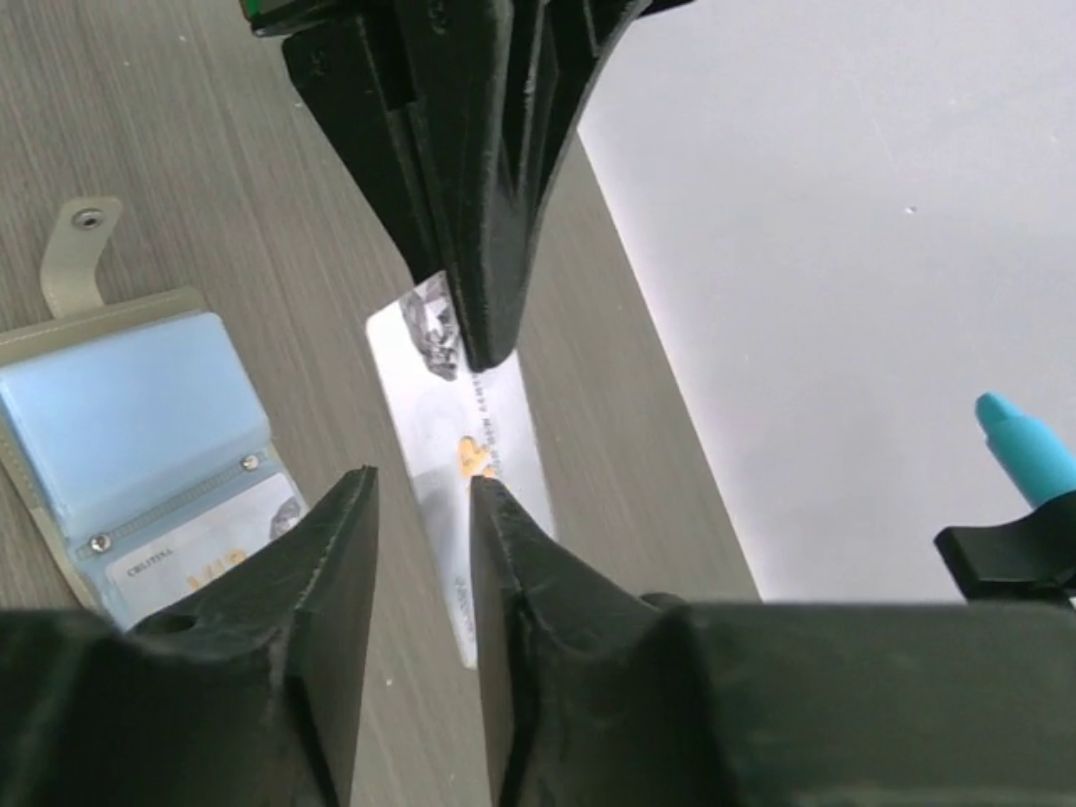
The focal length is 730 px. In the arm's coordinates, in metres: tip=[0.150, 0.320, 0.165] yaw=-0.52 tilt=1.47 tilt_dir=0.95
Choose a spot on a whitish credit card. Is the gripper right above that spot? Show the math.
Whitish credit card: at (459, 411)
Spot straight below the gripper: (416, 488)
Error right in the picture: about 0.007 m
Error up in the picture: about 0.019 m
Picture right, in the arm's axes = (cos(yaw), sin(yaw)) = (cos(-0.52), sin(-0.52)) = (0.868, -0.497)
Picture up, in the arm's axes = (-sin(yaw), cos(yaw)) = (0.497, 0.868)
Move = error right * picture right + error up * picture up = 0.007 * (0.868, -0.497) + 0.019 * (0.497, 0.868) = (0.016, 0.013) m
Target = tip + move = (0.150, 0.320) + (0.016, 0.013) = (0.166, 0.333) m
Length of the move = sqrt(0.016^2 + 0.013^2) = 0.021 m
Lined up (within 0.02 m)? 0.021 >= 0.02, so no
